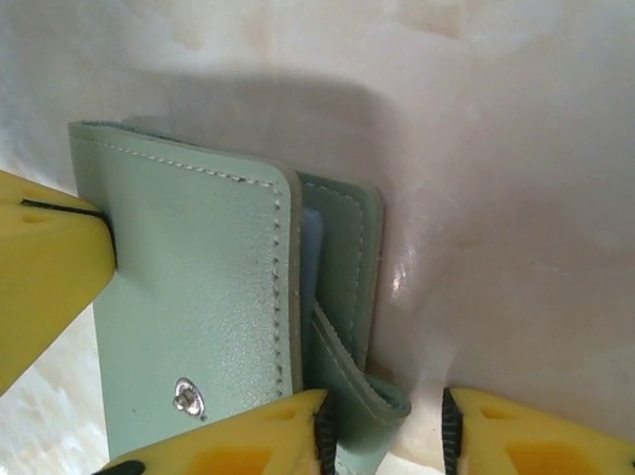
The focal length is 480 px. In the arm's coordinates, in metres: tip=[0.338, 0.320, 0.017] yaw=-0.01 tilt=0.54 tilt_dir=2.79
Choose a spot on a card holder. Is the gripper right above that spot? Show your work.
Card holder: at (199, 286)
Where the gripper would land: (389, 411)
Gap right in the image: about -0.037 m
Gap up in the image: about 0.023 m
Image right, in the arm's axes = (cos(yaw), sin(yaw)) = (cos(-0.01), sin(-0.01)) = (1.000, -0.010)
Image up, in the arm's axes = (-sin(yaw), cos(yaw)) = (0.010, 1.000)
Move = gap right * image right + gap up * image up = -0.037 * (1.000, -0.010) + 0.023 * (0.010, 1.000) = (-0.037, 0.023) m
Target = tip + move = (0.338, 0.320) + (-0.037, 0.023) = (0.301, 0.343) m
Distance to move = sqrt((-0.037)^2 + 0.023^2) = 0.044 m
Lined up (within 0.02 m)? 0.044 >= 0.02, so no
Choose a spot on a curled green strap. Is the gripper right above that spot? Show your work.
Curled green strap: at (368, 405)
Where the gripper would land: (389, 411)
Gap right in the image: about -0.001 m
Gap up in the image: about 0.005 m
Image right, in the arm's axes = (cos(yaw), sin(yaw)) = (cos(-0.01), sin(-0.01)) = (1.000, -0.010)
Image up, in the arm's axes = (-sin(yaw), cos(yaw)) = (0.010, 1.000)
Move = gap right * image right + gap up * image up = -0.001 * (1.000, -0.010) + 0.005 * (0.010, 1.000) = (-0.001, 0.005) m
Target = tip + move = (0.338, 0.320) + (-0.001, 0.005) = (0.337, 0.325) m
Distance to move = sqrt((-0.001)^2 + 0.005^2) = 0.005 m
Lined up (within 0.02 m)? 0.005 < 0.02, so yes
